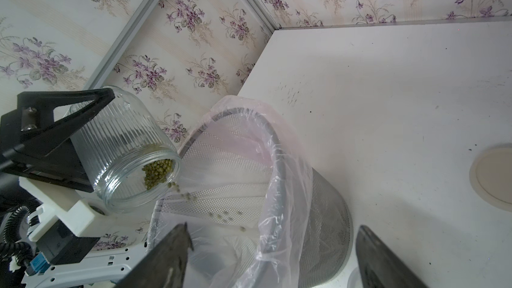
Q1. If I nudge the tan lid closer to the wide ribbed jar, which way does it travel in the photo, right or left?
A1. Left

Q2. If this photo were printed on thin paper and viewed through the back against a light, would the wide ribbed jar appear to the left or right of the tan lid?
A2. Right

